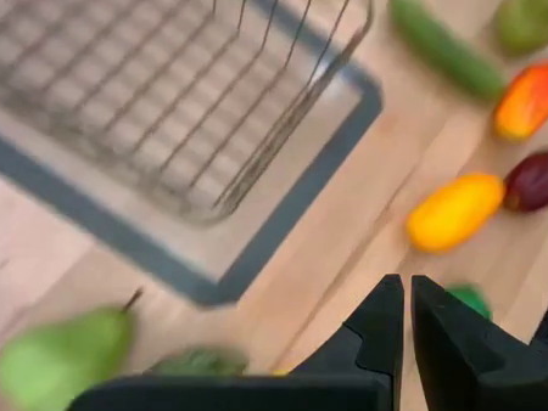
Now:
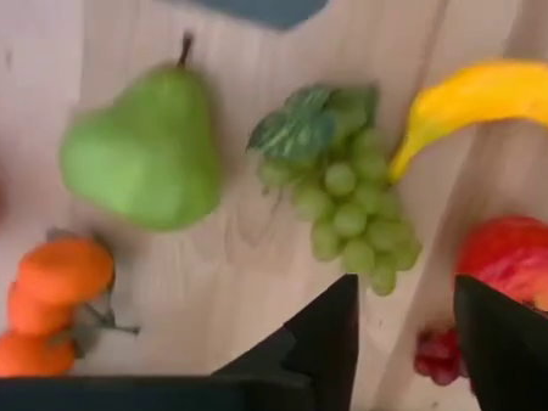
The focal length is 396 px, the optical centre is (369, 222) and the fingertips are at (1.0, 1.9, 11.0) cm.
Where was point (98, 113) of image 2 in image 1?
[46, 328]
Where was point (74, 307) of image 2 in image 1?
out of view
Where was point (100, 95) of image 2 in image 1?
[54, 309]
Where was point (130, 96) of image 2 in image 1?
[77, 323]
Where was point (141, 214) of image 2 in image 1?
[37, 408]
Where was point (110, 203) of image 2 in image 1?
[17, 396]
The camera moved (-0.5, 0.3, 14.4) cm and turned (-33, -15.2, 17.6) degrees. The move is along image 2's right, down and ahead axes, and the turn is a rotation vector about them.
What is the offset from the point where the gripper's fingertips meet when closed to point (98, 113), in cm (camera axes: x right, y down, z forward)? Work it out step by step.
Match in image 1: (46, 328)
Lens distortion: small
With the camera's turn undone = (46, 328) rotated by (33, 15.2, -17.6) degrees = (206, 161)
Shift in x = 206 - 98 = 108 px
Pixels from centre = 206 - 369 = -163 px
Depth = (focal length × move right - pixels from centre × move ahead) / shift = (396 × (-0.5) - (-163) × 14.4) / 108 = (-198 - (-2347.2)) / 108 = 2149.2 / 108 = 19.9 cm
Right of the camera ≈ -13.9 cm
Down from the camera ≈ -5.6 cm
From the fingertips = (right, down, depth) - fingertips = (-13.9, -5.6, 19.9) - (1.0, 1.9, 11.0) = (-14.9, -7.5, 8.9) cm
If I closed now, would that point be between the fingertips? no
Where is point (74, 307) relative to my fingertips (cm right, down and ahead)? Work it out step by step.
Match in image 1: out of view, so can't triangulate
Depth ≈ 24.9 cm
Right of the camera ≈ -18.8 cm
Down from the camera ≈ 5.4 cm
From the fingertips = (right, down, depth) - fingertips = (-18.8, 5.4, 24.9) - (1.0, 1.9, 11.0) = (-19.8, 3.5, 13.9) cm
If I closed now, would that point be between the fingertips? no
